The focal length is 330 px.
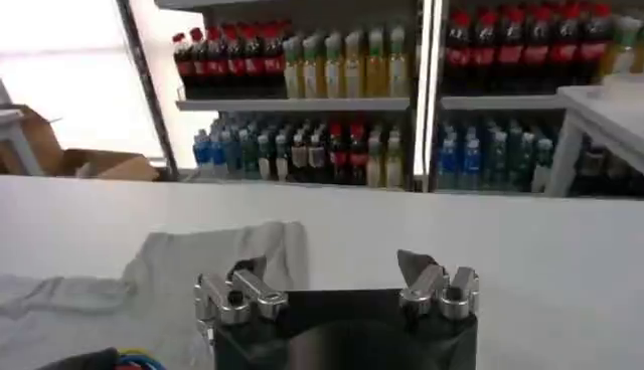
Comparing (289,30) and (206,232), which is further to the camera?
(289,30)

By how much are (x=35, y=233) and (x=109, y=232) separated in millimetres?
97

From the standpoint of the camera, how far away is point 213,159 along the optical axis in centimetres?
136.4

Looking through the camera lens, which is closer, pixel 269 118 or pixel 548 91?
pixel 548 91

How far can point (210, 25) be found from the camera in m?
1.465

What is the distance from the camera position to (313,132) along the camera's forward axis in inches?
52.42

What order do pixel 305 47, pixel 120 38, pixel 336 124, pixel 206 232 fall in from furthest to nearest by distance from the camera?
pixel 120 38 → pixel 336 124 → pixel 305 47 → pixel 206 232

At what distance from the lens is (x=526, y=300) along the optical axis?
0.864 ft

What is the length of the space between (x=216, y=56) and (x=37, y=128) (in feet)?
5.914

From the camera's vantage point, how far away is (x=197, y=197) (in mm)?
451

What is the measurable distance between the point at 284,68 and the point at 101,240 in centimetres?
92.8

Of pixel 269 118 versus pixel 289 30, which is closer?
pixel 289 30

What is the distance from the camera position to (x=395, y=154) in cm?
118.0

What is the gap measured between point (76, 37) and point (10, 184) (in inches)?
77.84

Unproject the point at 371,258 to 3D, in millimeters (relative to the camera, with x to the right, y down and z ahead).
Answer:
(44, 64, 319)

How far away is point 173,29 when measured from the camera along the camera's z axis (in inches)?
70.75

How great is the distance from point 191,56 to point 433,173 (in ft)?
3.150

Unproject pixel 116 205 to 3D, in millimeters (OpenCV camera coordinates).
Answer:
(-284, 19, 448)

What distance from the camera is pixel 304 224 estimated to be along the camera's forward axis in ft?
1.237

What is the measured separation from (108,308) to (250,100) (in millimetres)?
1015

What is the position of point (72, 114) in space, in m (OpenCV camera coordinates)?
(-1.743, -0.533, 2.271)

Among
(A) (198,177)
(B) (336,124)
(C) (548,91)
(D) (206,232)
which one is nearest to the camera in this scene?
(D) (206,232)

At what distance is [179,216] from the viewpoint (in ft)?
1.351
